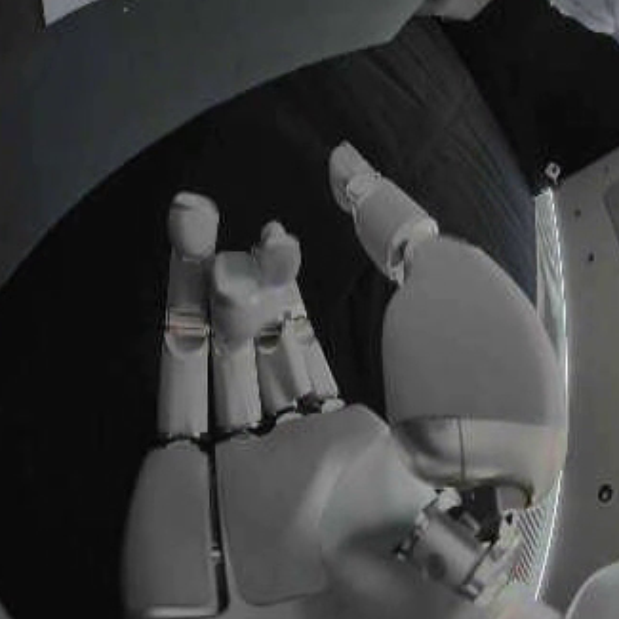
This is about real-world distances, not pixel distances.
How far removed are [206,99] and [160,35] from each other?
0.135m

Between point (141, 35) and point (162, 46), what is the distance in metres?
0.029

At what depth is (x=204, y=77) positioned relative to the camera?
0.238 m

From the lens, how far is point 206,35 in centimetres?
18.7

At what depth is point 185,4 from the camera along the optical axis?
13.9cm

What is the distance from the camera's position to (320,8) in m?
0.269

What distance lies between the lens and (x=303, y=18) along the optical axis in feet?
0.875

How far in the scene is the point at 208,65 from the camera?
0.227 metres

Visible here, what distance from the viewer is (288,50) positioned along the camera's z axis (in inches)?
12.49

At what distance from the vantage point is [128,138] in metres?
0.215

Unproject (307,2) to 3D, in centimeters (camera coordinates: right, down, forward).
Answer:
(-1.5, -32.0, 24.0)

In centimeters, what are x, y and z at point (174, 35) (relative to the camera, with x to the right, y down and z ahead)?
(-13.0, -18.6, 15.9)

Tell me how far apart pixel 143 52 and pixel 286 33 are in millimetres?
216

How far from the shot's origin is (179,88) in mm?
222

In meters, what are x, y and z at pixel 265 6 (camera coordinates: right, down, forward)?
(-0.061, -0.266, 0.204)
